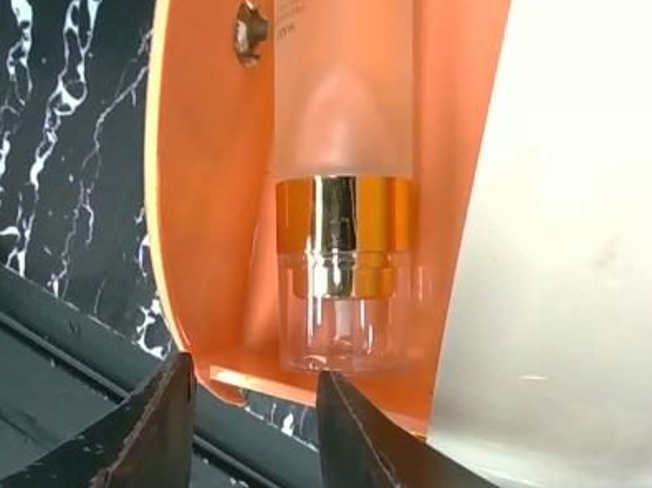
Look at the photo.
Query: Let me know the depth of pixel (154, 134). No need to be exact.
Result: about 14 cm
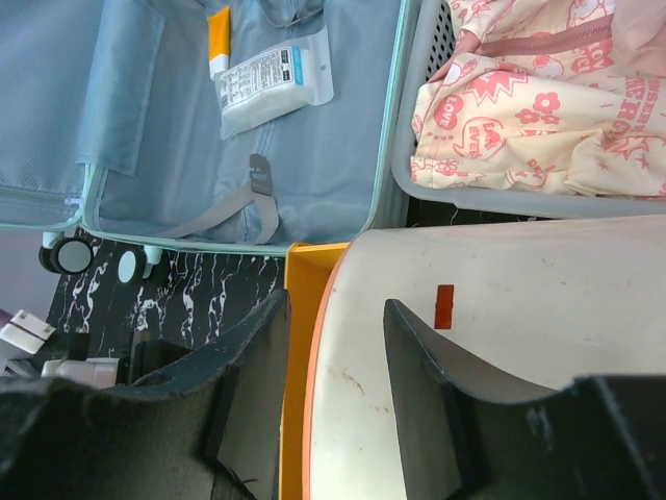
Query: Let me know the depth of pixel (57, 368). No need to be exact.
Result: about 20 cm
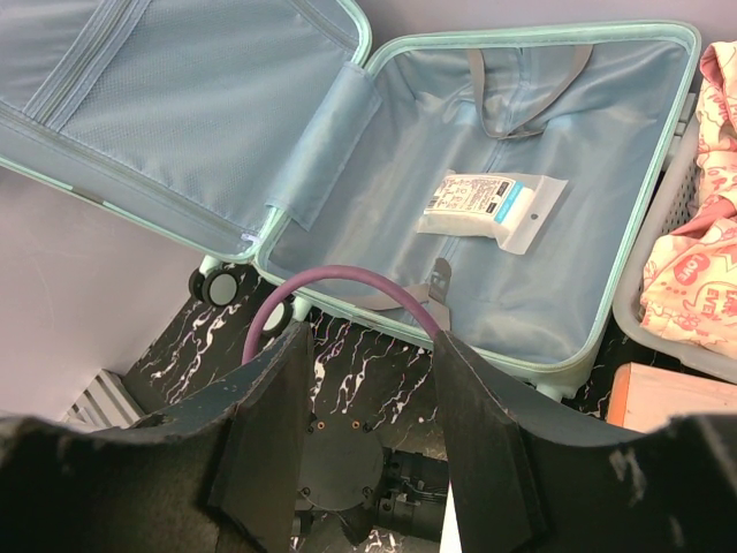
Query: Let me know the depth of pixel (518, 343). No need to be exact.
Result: about 48 cm
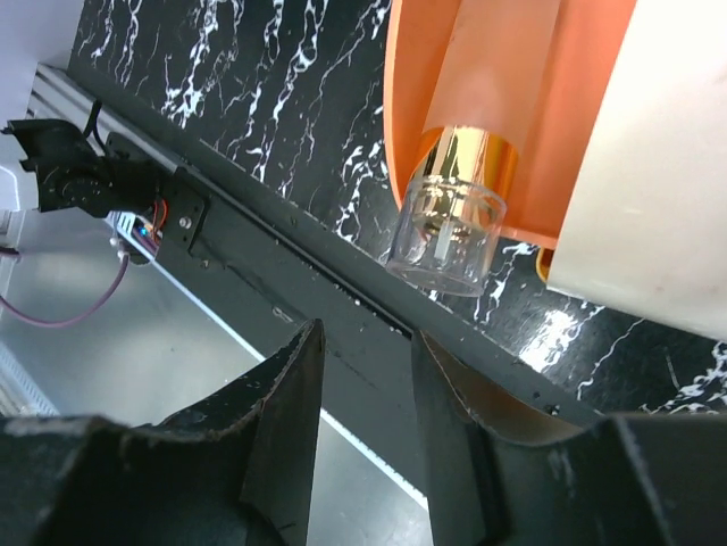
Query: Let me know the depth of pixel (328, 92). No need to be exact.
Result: about 43 cm
